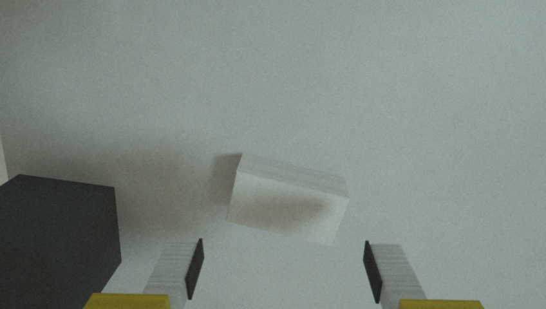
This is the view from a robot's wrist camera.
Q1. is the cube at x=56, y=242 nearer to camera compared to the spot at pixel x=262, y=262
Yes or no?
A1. Yes.

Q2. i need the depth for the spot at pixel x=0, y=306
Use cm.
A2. 16.2 centimeters or so.

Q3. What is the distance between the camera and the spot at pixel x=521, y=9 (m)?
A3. Somewhere near 0.144 meters.

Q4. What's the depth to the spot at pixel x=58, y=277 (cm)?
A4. Estimated at 15.5 centimeters.

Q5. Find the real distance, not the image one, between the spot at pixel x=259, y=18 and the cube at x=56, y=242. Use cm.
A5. I get 13.5 centimeters.

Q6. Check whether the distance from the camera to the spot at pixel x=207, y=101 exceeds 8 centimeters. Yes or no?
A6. Yes.

